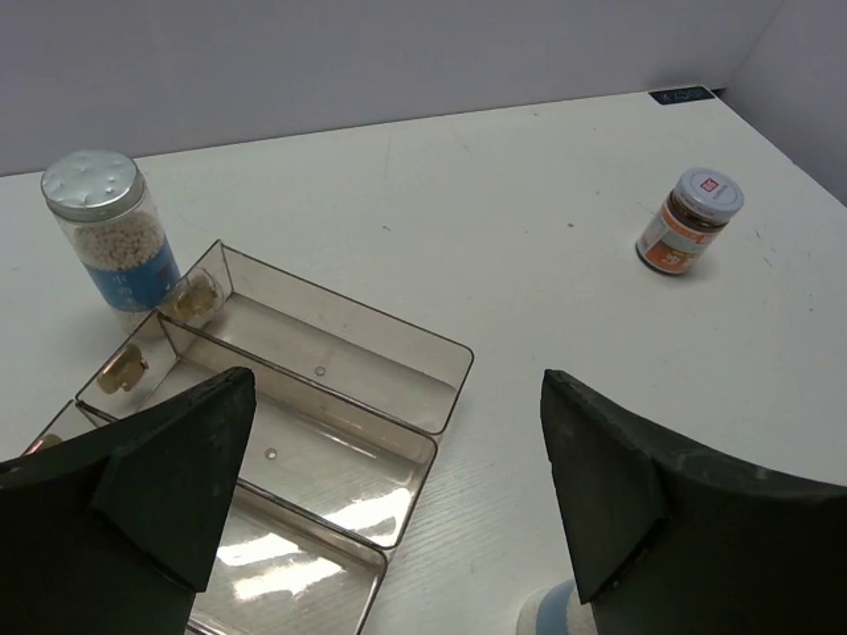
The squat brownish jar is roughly 6.1 centimetres across.
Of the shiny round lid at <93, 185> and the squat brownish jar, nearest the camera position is the shiny round lid.
